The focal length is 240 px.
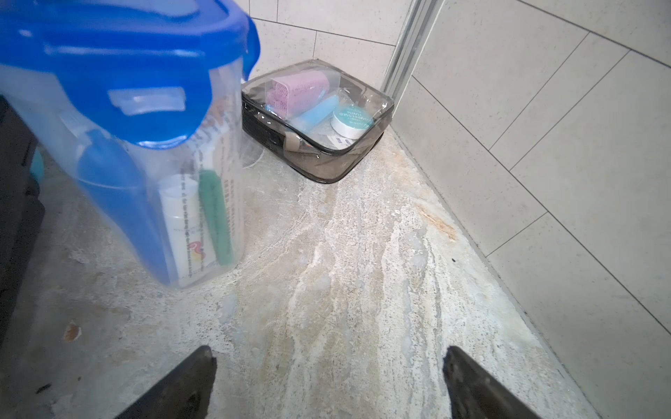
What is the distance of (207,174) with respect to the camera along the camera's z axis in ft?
0.34

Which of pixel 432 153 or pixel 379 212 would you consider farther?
pixel 432 153

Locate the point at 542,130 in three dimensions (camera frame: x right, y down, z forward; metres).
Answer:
(0.233, -0.094, 0.251)

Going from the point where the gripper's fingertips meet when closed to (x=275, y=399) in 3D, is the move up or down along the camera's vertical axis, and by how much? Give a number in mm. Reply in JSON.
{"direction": "down", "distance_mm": 50}

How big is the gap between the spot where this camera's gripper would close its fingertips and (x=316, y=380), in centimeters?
7.6

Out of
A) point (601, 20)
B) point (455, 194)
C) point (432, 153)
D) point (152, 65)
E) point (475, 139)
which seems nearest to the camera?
point (152, 65)

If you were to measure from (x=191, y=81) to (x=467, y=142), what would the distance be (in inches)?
14.21

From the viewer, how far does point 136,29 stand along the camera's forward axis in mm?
62

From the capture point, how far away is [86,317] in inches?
5.76

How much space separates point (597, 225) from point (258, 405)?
0.32 meters

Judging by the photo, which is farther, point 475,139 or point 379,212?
point 475,139

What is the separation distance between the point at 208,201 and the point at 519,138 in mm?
333

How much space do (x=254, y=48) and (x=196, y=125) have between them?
3.9 cm

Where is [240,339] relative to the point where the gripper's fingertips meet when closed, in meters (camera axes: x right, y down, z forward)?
(-0.055, 0.022, 0.065)

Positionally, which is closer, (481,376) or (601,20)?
(481,376)

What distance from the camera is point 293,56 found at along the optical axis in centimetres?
37.7

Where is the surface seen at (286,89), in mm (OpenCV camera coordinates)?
(-46, -152, 283)

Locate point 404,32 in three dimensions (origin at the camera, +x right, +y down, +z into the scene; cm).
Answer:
(13.2, -29.5, 38.5)

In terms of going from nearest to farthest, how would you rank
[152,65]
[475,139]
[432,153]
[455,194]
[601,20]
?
1. [152,65]
2. [601,20]
3. [475,139]
4. [455,194]
5. [432,153]

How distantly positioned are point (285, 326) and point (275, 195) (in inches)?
4.87

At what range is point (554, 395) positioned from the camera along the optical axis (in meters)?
0.18

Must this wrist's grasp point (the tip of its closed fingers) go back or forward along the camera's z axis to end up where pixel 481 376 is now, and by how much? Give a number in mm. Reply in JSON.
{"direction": "back", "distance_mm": 21}

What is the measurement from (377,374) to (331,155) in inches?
7.20

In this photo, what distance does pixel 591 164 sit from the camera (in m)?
0.22

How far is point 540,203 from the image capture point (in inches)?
10.17

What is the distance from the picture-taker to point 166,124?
72mm

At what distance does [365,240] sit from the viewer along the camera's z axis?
9.29 inches
